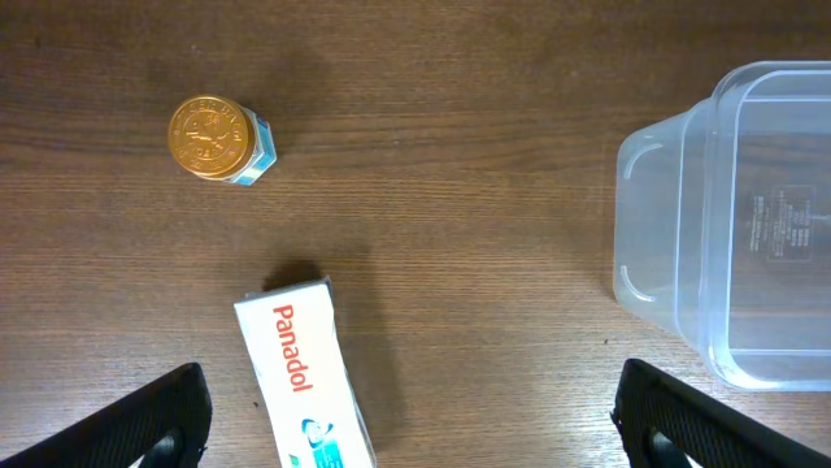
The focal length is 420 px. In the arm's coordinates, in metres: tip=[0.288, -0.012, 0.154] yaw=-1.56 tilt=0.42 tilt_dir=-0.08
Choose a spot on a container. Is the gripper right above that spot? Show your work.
Container: at (722, 226)
Going straight down, the gripper lands at: (404, 281)
Offset right in the image ~ 0.125 m
Offset up in the image ~ 0.036 m
Image right, in the arm's axes = (cos(yaw), sin(yaw)) = (cos(-1.56), sin(-1.56)) = (0.011, -1.000)
Image up, in the arm's axes = (-sin(yaw), cos(yaw)) = (1.000, 0.011)
Move = offset right * image right + offset up * image up = 0.125 * (0.011, -1.000) + 0.036 * (1.000, 0.011) = (0.037, -0.125) m
Target = tip + move = (0.288, -0.012) + (0.037, -0.125) = (0.325, -0.137) m
Distance to move = sqrt(0.037**2 + (-0.125)**2) = 0.130 m
Lined up (within 0.02 m)? 0.130 >= 0.02, so no
